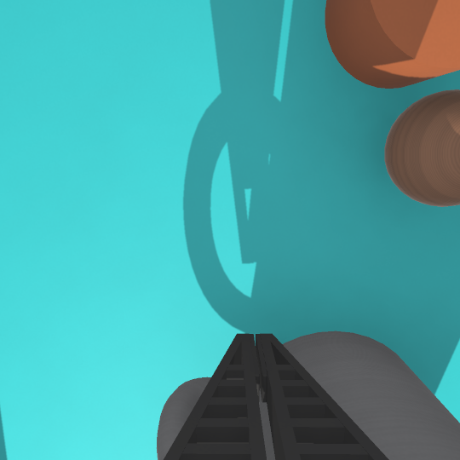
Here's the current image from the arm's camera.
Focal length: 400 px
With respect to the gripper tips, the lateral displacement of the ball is 5.8 cm right.
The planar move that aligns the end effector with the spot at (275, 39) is 0.8 cm right and 11.2 cm up.
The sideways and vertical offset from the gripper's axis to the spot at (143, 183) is 4.3 cm left and 5.8 cm up.
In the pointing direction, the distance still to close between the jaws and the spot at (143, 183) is 2.0 cm.
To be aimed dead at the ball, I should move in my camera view up.
